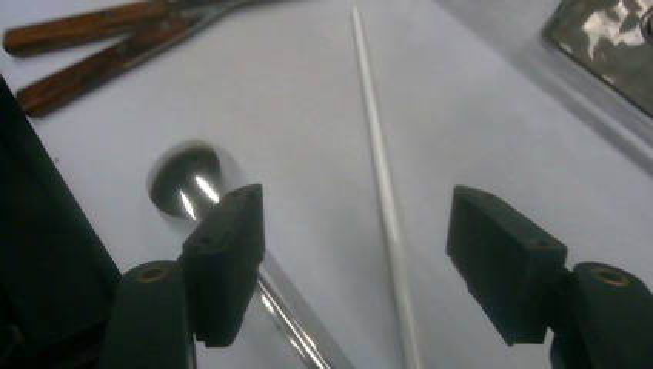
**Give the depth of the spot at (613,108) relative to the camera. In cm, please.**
16.5 cm

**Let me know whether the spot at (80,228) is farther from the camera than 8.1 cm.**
yes

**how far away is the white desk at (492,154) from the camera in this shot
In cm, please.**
16.3 cm

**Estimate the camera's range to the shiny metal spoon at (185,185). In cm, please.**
15.5 cm

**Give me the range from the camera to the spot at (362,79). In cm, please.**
17.9 cm

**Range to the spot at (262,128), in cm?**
17.5 cm

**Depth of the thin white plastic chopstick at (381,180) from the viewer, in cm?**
16.2 cm

